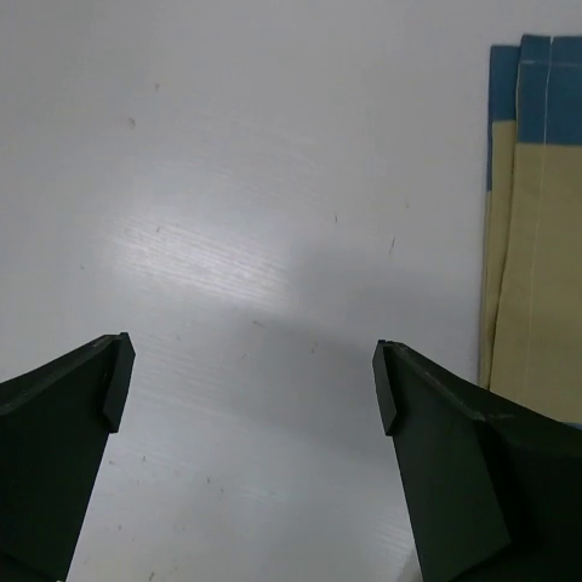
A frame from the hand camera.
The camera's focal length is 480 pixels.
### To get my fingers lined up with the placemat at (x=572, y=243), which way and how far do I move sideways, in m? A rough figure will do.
That's 0.22 meters right.

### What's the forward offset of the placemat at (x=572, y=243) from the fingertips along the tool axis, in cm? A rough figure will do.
Close to 16 centimeters.

